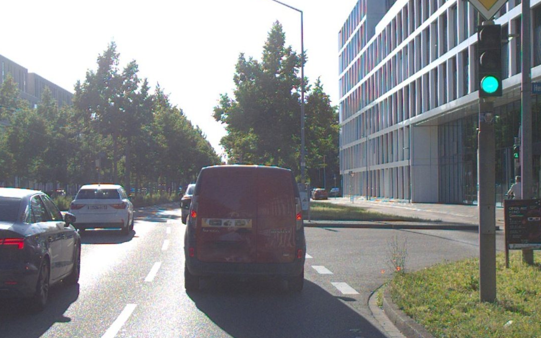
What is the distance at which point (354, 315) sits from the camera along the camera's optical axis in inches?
375

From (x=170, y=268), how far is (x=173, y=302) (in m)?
4.19

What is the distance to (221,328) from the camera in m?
8.58

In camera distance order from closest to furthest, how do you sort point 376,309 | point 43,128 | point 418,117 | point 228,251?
1. point 376,309
2. point 228,251
3. point 418,117
4. point 43,128

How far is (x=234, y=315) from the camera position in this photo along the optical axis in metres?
9.44

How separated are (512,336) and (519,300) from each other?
2298 mm

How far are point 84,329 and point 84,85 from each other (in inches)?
1915

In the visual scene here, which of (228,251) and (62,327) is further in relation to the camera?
(228,251)

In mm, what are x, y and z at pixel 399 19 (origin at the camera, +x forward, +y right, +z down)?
(75884, 12138, -13424)

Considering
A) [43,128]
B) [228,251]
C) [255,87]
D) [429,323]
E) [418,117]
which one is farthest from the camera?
[43,128]

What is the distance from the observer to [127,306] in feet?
33.2

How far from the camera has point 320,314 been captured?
32.0 ft

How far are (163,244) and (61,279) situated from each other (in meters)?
9.48

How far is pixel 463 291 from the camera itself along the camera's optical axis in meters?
10.3

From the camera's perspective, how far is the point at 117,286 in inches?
474

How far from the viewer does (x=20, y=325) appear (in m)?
8.66

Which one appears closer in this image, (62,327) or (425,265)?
(62,327)

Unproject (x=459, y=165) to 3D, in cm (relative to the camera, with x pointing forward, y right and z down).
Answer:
(7030, 1651, -29)

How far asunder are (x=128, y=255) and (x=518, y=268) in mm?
8143

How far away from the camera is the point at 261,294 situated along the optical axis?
11.3 m

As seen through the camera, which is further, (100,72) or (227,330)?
(100,72)

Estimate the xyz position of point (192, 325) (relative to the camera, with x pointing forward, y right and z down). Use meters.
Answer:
(8.76, -0.84, 1.62)

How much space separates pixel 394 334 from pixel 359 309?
1.82 meters
